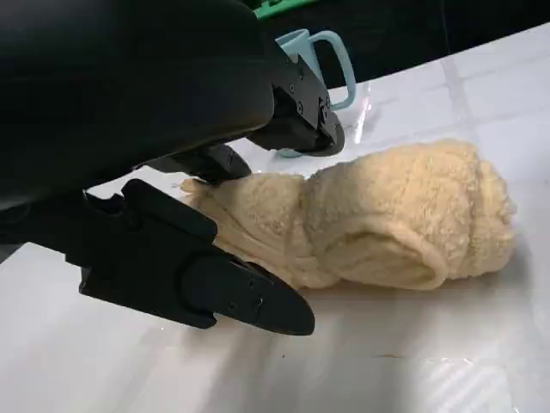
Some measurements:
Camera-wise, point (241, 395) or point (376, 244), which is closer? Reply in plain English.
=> Point (376, 244) is closer.
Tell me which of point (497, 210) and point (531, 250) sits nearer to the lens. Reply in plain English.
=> Point (497, 210) is in front.
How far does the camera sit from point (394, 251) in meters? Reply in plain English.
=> Estimated at 0.117 meters.
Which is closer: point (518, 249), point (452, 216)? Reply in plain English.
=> Looks like point (452, 216).
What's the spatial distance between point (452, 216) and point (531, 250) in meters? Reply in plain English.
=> Just about 0.060 meters.
